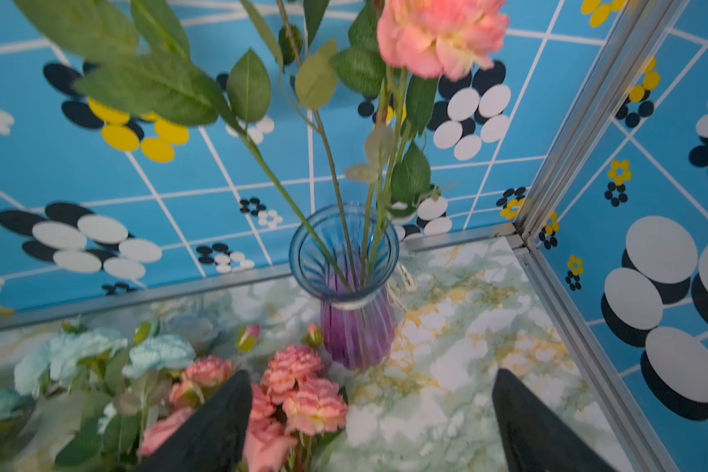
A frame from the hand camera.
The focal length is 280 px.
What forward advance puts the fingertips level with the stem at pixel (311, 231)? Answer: 0.177 m.
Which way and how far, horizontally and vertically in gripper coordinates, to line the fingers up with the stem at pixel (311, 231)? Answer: 0.053 m to the left; 0.038 m down.
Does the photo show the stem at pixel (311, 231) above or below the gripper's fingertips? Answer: Above.
